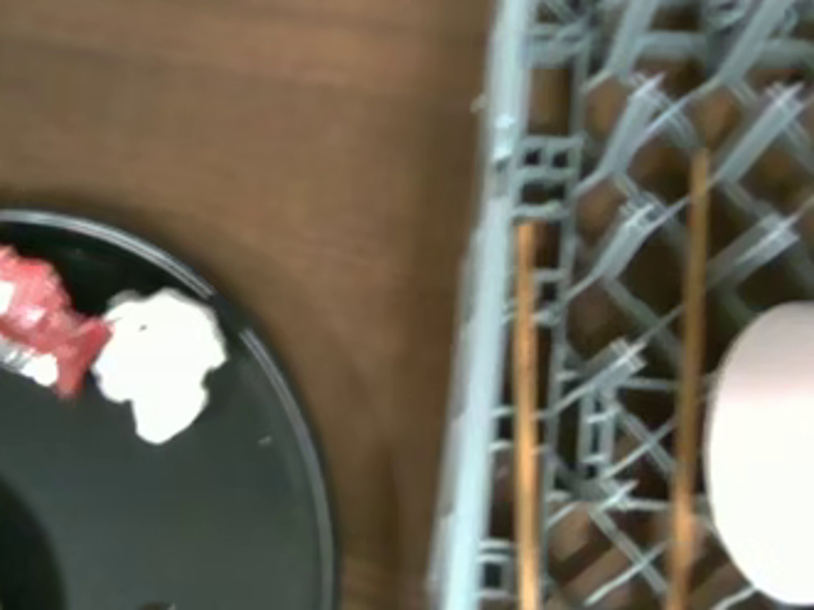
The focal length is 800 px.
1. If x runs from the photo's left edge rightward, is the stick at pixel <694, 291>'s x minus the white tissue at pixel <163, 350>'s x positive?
yes
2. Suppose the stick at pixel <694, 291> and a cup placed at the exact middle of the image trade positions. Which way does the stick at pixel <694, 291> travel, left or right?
left
